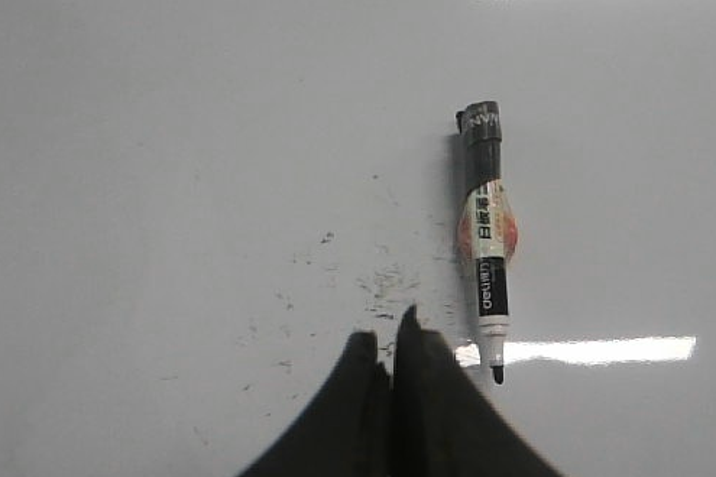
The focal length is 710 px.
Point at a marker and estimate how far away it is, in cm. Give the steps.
Position in the image: (486, 223)
Opposite edges: (469, 106), (503, 342)
Span in pixels = sqrt((503 - 469)^2 + (342 - 106)^2) = 238 px
True span: about 11.8 cm
Depth = focal length * true span / span in pixels = 710 * 11.8 / 238 = 35.2 cm
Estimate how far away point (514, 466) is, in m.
0.08
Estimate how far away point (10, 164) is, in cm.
37.1
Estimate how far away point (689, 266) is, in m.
0.36
